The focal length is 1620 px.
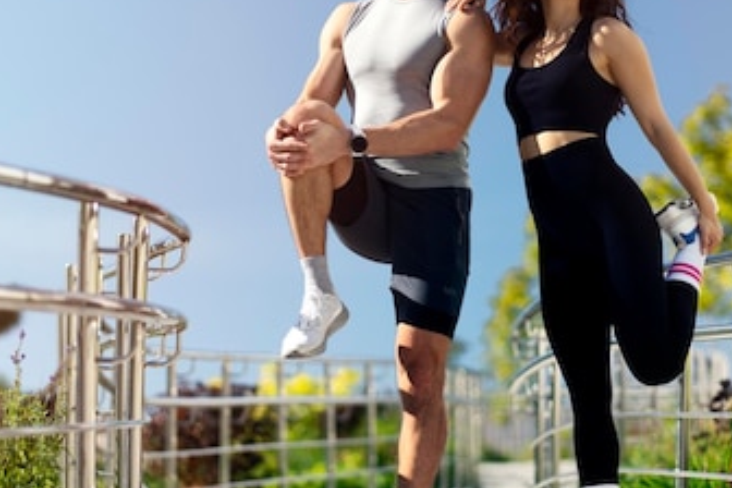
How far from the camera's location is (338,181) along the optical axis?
498cm

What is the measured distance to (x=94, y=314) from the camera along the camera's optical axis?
3878mm

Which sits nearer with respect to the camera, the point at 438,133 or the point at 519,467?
the point at 438,133

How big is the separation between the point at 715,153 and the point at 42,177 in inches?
1159

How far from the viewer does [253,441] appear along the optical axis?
13739 mm

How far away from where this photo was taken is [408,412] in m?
5.10

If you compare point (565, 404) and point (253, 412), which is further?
point (253, 412)

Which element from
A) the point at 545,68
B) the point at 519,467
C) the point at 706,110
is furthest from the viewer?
the point at 706,110

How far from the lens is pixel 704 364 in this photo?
621 inches

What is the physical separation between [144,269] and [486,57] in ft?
4.02

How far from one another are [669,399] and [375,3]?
11.5 meters

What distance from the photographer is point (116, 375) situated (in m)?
4.83

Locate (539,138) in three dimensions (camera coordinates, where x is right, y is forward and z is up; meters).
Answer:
(0.50, 4.73, 0.31)

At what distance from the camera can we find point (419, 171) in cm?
508

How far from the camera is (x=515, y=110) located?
4779mm

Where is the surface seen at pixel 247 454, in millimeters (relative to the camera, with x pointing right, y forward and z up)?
(-1005, 13747, -1780)

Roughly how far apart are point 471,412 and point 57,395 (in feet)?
34.8

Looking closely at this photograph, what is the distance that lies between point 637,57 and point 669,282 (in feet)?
2.15

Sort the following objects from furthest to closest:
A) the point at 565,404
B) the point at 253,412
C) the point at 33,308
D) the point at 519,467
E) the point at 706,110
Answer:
the point at 706,110, the point at 519,467, the point at 253,412, the point at 565,404, the point at 33,308

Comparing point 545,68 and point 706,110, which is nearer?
point 545,68

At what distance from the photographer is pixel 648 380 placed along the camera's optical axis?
478 cm

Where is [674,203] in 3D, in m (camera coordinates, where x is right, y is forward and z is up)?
(0.90, 4.73, 0.12)

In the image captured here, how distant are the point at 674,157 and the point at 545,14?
63 cm
